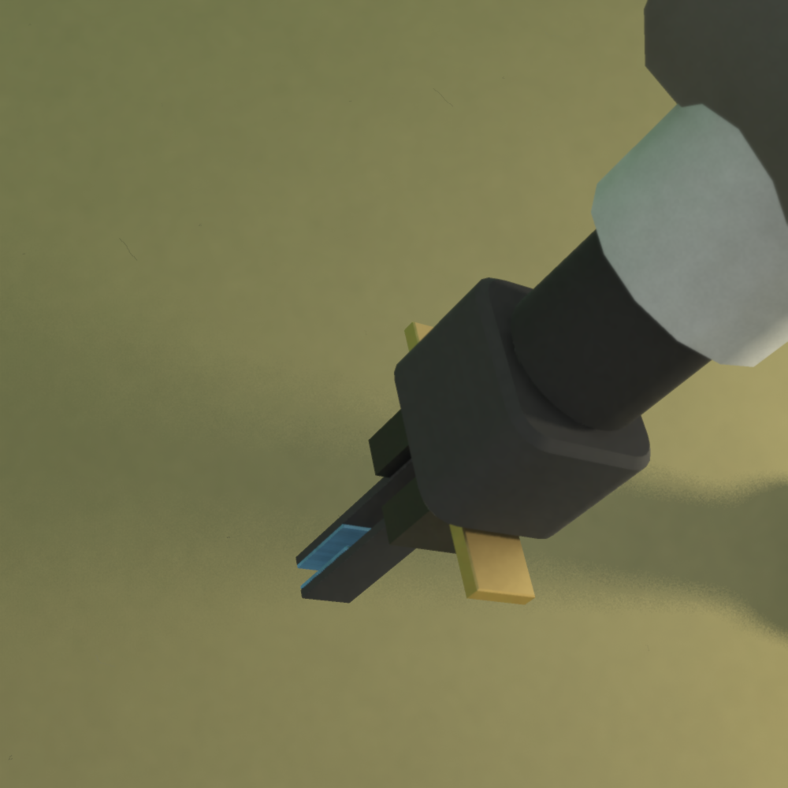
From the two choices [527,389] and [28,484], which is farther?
[28,484]

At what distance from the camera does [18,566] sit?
77.2cm

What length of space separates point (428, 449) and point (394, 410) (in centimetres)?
49.6

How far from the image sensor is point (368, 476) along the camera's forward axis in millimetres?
813

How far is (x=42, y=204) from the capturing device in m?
0.96

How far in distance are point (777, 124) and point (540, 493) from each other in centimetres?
12.8

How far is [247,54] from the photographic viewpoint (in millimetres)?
1066

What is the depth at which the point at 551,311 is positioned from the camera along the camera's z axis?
0.32 meters

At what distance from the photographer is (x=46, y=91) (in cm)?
103.7

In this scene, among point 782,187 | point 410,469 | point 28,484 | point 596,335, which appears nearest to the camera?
point 782,187

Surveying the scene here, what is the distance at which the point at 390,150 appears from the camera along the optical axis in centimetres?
99.6

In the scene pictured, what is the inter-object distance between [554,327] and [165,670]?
0.49m

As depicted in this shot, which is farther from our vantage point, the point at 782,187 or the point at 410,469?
the point at 410,469

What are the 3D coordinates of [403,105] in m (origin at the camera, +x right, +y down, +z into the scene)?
(0.008, -0.243, 1.028)

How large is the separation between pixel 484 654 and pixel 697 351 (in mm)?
475

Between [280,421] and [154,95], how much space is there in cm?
35.8

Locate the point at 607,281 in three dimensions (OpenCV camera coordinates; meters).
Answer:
(0.054, -0.028, 0.306)

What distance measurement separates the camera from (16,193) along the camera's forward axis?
965 mm

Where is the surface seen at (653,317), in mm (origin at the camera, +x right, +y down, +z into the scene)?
(62, -18, 292)

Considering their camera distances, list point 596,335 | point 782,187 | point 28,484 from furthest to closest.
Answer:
point 28,484
point 596,335
point 782,187

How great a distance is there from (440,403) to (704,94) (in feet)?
0.38

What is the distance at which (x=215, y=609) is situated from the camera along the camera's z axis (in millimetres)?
755

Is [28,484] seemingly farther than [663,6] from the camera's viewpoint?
Yes
